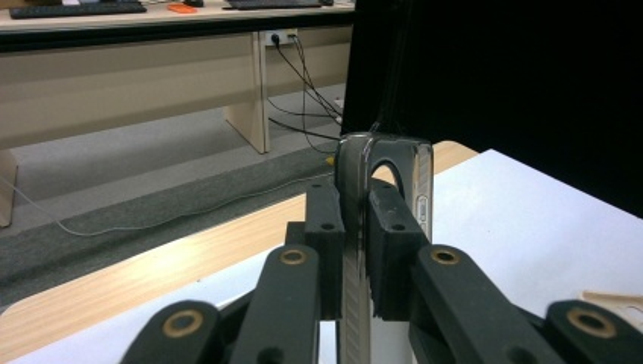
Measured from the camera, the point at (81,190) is 160.8 cm away.
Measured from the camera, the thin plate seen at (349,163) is 11.2 cm away.
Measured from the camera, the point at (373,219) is 8.9 cm away.
